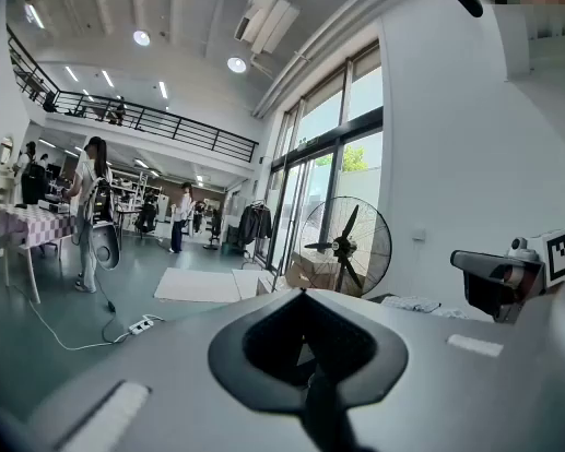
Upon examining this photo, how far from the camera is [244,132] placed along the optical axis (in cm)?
439.0

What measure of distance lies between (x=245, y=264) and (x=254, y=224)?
87.9 centimetres

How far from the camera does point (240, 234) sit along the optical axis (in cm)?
338.5

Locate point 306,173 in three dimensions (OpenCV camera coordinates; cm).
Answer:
(40.6, -91.5, 272.2)

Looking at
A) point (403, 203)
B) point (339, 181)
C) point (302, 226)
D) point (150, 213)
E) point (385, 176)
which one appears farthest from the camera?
point (150, 213)

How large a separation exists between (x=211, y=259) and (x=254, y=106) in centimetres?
435.5

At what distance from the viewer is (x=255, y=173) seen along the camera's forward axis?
429.3cm

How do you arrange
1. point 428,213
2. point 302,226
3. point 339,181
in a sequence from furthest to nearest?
1. point 302,226
2. point 339,181
3. point 428,213

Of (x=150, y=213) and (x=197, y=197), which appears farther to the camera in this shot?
(x=197, y=197)

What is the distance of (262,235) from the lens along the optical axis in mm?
3349

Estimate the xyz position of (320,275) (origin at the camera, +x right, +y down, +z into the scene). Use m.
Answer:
(0.355, 0.477, 1.515)

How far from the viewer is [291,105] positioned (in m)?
3.661

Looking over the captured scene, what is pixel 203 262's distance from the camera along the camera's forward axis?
3.067m

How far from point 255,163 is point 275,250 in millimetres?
2593

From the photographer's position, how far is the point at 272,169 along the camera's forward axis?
3.927 m

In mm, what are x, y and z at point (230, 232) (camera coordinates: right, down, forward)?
(-1346, 163, 4207)

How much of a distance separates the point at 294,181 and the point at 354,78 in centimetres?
215.6

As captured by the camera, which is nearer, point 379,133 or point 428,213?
point 428,213

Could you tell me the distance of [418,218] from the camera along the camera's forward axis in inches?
35.87

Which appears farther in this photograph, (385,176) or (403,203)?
(385,176)

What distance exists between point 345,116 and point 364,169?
99.7cm

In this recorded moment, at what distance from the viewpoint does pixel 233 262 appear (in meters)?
3.440

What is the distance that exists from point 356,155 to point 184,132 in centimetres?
432.8
